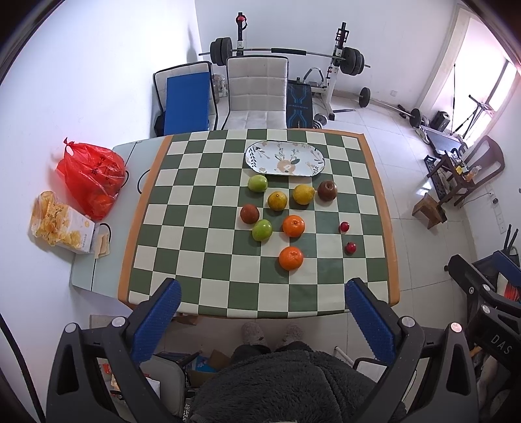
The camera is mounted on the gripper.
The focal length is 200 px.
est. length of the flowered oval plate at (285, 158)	11.2 inches.
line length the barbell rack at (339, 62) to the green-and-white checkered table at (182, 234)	84.0 inches.
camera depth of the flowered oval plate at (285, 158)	27.2 inches.
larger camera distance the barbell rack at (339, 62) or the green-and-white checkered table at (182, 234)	The barbell rack.
